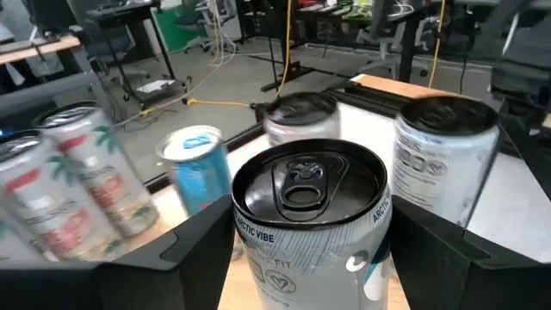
range to the surface at <123, 61> (metres) ... 4.2
the surface at <115, 34>/the surface at <54, 79> farther from lens ... surface at <115, 34>
the surface at <108, 159> camera distance (metres) ... 0.3
measured depth of the surface at <301, 44> (metres) ... 4.1
